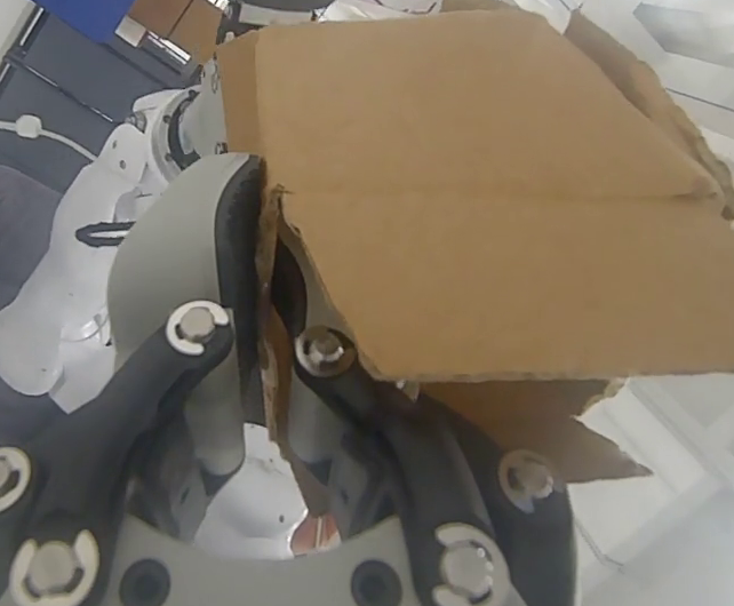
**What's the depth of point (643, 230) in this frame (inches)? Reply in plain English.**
Roughly 4.2 inches.

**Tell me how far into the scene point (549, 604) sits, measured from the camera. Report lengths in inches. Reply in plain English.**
Approximately 2.9 inches.

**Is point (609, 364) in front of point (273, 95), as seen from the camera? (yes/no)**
yes

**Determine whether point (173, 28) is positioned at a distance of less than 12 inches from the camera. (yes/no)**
no

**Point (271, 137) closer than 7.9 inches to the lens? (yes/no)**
yes

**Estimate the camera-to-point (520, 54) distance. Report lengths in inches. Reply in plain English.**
Estimated at 5.3 inches.

